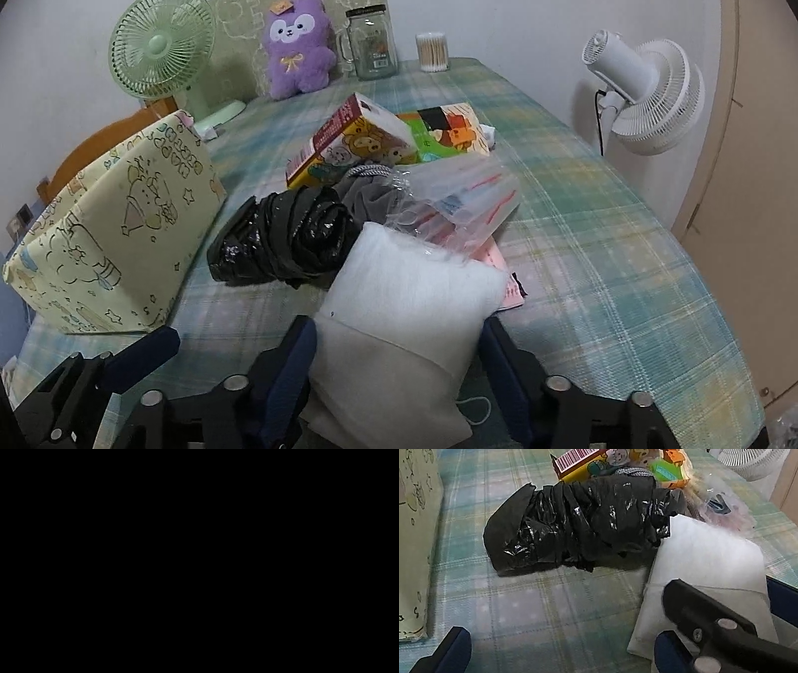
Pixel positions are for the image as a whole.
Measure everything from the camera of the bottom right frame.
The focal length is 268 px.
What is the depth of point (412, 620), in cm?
10.7
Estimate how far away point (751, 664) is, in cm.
6.0
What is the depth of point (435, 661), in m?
0.082
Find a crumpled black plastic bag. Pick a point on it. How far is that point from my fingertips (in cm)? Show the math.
Where the fingertips would meet: pixel (560, 628), depth ≈ 13.1 cm
Crumpled black plastic bag: pixel (580, 524), depth ≈ 13.8 cm
Forward = object depth - fingertip depth = 13.8 - 13.1 = 0.7 cm
Right of the fingertips ≈ 1.0 cm
Down from the fingertips ≈ -5.2 cm
Total distance = sqrt(forward^2 + right^2 + down^2) = sqrt(0.7^2 + 1.0^2 + (-5.2)^2) = 5.3 cm
